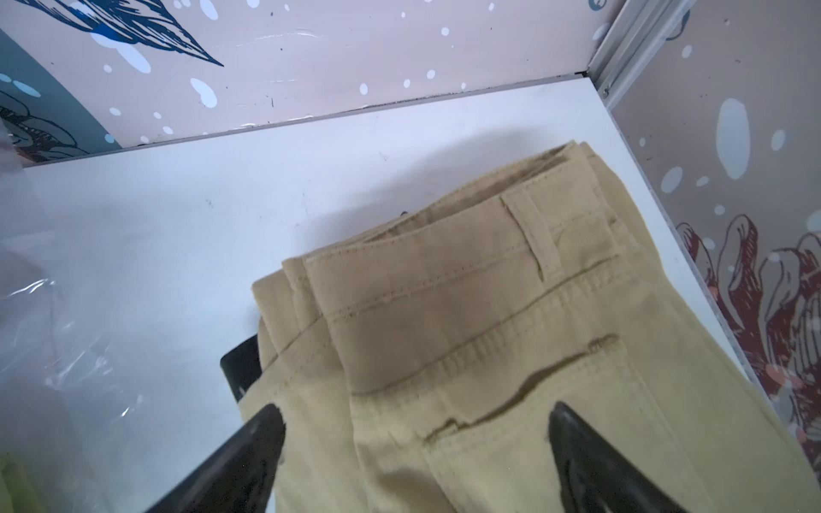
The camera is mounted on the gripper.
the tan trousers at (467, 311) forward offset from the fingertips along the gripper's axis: 0.06 meters
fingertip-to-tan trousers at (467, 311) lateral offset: right by 0.03 meters
